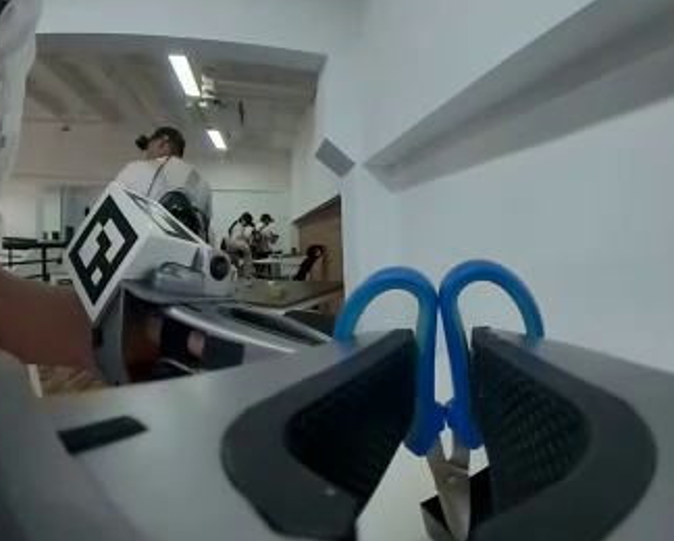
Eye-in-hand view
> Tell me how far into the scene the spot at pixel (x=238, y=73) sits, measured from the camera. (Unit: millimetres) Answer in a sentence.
In camera coordinates, the spot at pixel (x=238, y=73) has a depth of 3047 millimetres.
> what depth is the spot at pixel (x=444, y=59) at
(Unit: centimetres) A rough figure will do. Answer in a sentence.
The spot at pixel (x=444, y=59) has a depth from the camera of 67 centimetres.
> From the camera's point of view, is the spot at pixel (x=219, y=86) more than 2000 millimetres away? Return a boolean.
True
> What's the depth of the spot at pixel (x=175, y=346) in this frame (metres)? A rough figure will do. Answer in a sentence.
The camera is separated from the spot at pixel (x=175, y=346) by 0.19 metres.
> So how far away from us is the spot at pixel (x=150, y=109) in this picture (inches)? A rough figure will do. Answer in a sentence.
The range from the camera to the spot at pixel (x=150, y=109) is 154 inches.
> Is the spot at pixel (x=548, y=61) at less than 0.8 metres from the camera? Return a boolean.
True
